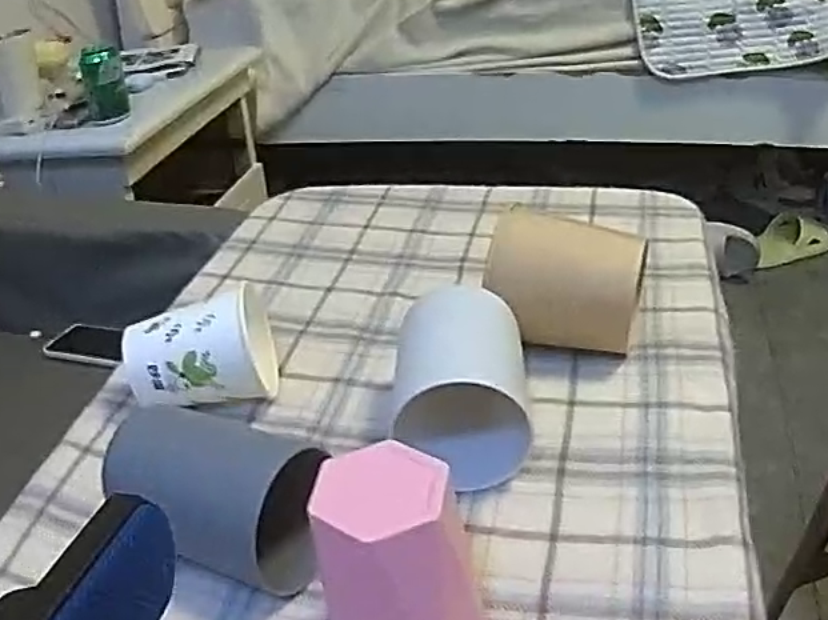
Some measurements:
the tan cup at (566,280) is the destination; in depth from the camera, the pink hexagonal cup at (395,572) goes farther
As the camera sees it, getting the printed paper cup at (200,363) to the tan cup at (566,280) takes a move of 21 cm to the right, 5 cm up and 3 cm forward.
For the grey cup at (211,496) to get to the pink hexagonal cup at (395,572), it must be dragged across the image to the right.
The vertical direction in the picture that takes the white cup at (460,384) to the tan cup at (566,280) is up.
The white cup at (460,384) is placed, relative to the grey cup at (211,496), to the right in this shot.
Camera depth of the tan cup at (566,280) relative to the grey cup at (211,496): farther.
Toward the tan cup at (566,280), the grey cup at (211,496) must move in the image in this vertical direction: up.
